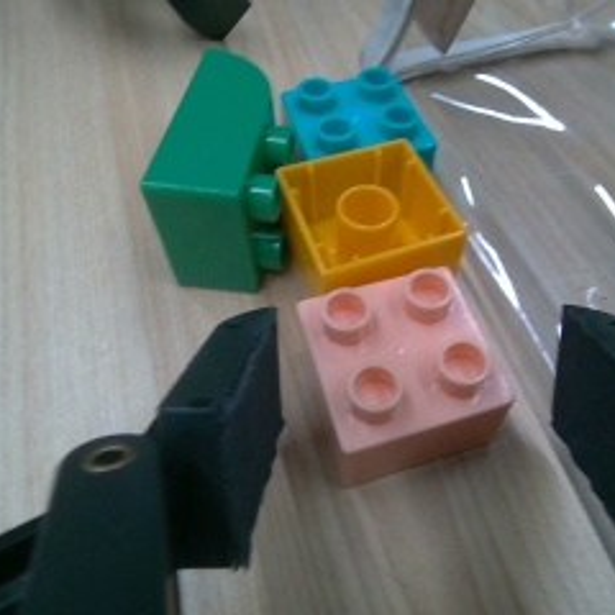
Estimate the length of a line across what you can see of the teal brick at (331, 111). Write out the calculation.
True size ≈ 3.4 cm
Endpoints: (284, 109), (420, 117)
Apparent size = √((420 - 284)² + (117 - 109)²) = 136 px
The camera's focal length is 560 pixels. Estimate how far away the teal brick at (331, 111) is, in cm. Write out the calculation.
Depth = focal length × true size / apparent size = 560 × 3.4 / 136 = 14.0 cm
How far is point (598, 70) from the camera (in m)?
0.18
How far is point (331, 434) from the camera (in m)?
0.10
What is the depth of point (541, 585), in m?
0.10
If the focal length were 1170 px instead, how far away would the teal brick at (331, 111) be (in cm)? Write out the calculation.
Depth = focal length × true size / apparent size = 1170 × 3.4 / 136 = 29.2 cm
